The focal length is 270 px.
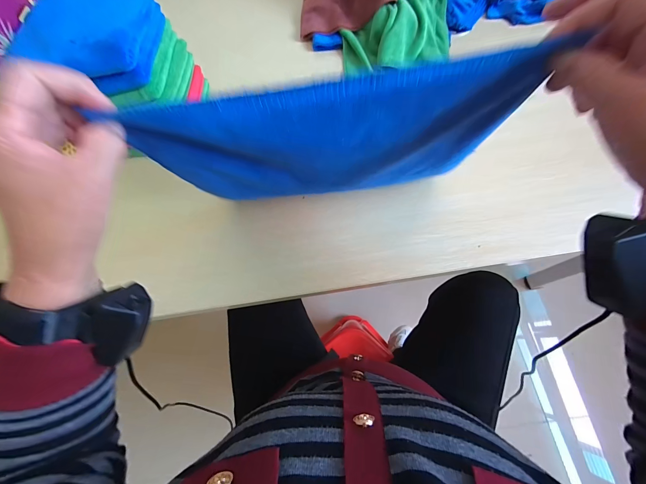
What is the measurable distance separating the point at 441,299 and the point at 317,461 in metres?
0.461

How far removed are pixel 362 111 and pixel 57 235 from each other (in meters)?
0.212

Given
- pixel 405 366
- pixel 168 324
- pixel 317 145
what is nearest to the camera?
pixel 317 145

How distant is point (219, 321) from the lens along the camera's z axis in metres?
0.648

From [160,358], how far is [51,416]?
1.336 ft

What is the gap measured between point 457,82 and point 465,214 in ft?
0.906

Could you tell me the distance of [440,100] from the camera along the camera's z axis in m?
0.190

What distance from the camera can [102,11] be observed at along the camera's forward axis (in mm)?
358

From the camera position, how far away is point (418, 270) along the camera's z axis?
1.258ft

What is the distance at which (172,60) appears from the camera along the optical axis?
1.474 ft

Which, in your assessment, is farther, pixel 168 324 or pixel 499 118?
pixel 168 324

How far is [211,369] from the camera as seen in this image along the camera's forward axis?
24.73 inches

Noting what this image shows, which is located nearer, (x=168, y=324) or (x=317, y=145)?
(x=317, y=145)

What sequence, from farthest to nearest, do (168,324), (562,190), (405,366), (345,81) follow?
(168,324), (405,366), (562,190), (345,81)

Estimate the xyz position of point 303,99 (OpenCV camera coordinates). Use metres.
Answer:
(-0.013, -0.094, 0.182)

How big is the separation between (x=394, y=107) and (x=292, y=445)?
251 mm

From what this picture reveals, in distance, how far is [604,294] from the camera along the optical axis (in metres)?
0.183

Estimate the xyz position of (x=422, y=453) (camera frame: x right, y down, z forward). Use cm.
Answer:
(6.8, 14.4, 18.5)

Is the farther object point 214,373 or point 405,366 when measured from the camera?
point 214,373

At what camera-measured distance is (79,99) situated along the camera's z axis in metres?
0.169

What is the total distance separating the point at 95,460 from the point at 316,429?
196mm

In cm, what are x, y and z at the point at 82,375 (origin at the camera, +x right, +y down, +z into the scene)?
(-18.7, 10.4, 21.4)

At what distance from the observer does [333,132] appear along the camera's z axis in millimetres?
203
